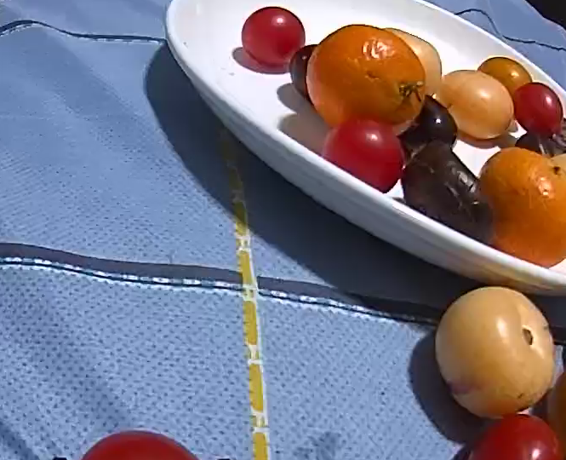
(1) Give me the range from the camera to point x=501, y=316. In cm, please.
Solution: 14.2 cm.
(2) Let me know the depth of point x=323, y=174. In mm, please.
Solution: 157 mm.
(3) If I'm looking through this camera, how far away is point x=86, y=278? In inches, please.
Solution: 5.9 in.
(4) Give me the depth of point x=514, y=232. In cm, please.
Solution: 18.1 cm.
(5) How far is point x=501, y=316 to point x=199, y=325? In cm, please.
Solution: 9.0 cm.
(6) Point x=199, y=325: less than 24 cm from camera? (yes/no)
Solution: Yes.
